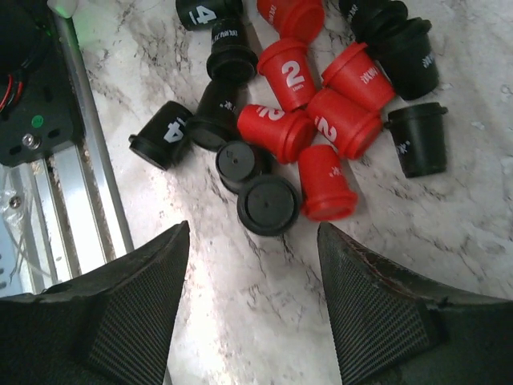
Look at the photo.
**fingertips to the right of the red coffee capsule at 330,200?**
no

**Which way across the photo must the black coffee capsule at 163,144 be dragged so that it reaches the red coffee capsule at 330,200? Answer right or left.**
right

